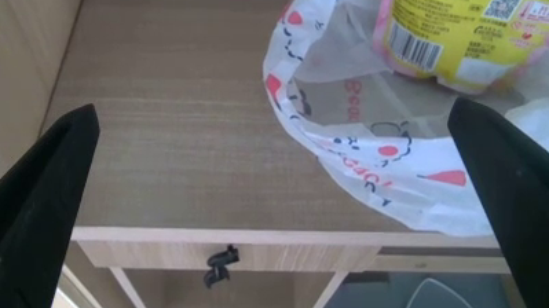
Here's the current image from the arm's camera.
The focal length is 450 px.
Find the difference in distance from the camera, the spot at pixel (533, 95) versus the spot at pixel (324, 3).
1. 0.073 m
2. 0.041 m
1.
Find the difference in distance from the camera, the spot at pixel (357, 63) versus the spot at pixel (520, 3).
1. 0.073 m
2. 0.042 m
1.
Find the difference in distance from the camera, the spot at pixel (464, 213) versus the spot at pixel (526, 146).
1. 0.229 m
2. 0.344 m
1.
